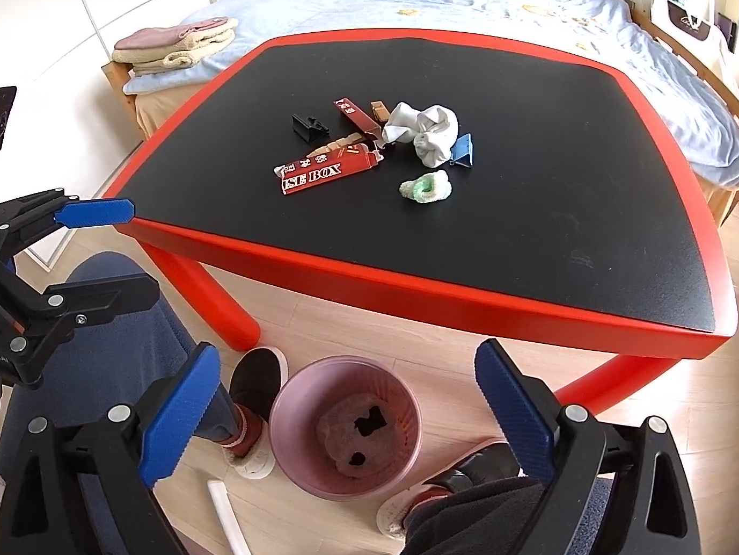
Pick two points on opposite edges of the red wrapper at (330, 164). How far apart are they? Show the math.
True span ≈ 8.4 cm
Endpoints: (281, 180), (376, 150)
Apparent span = √((376 − 281)² + (180 − 150)²) = 100 px
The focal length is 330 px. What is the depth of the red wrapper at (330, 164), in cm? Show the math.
Depth = focal length × true span / apparent span = 330 × 8.4 / 100 = 27.7 cm
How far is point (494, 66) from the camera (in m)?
0.374
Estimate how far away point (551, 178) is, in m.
0.241
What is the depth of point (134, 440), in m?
0.061
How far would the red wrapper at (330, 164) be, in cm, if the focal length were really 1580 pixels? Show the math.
Depth = focal length × true span / apparent span = 1580 × 8.4 / 100 = 132.7 cm
